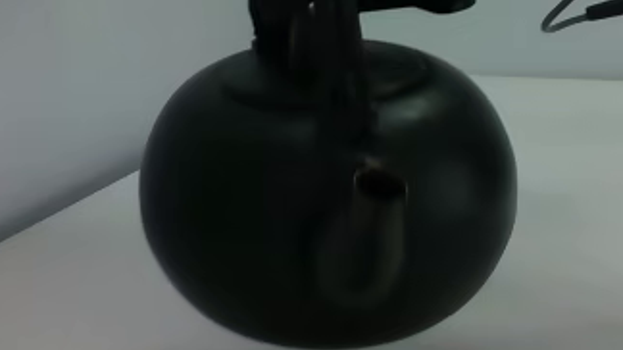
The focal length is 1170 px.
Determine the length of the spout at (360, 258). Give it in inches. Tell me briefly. Probably 1.7 in.
